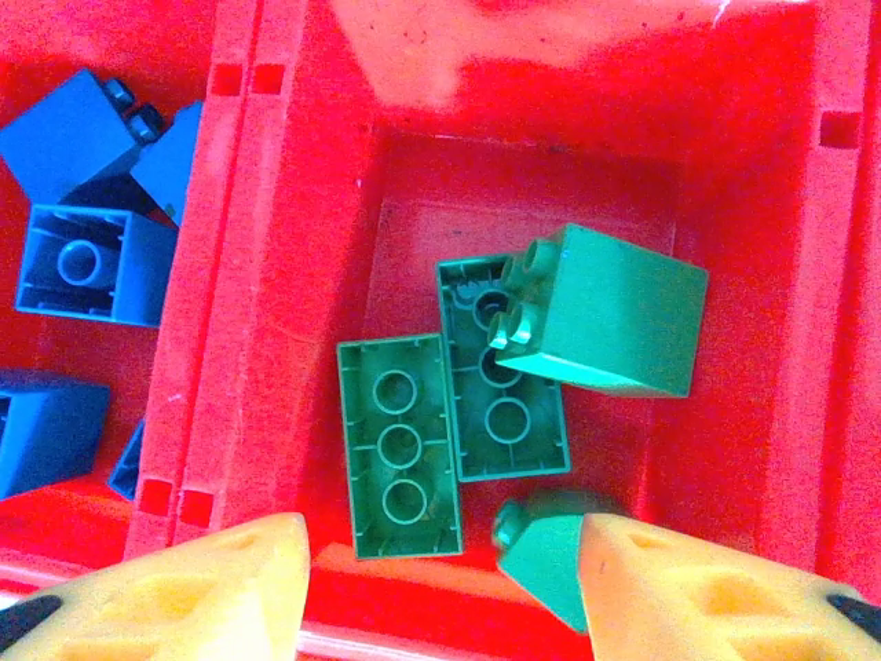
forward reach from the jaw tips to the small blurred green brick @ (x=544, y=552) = 3.5cm
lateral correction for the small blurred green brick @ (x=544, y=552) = Right by 2.7cm
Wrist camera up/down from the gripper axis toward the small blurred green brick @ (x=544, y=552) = Down
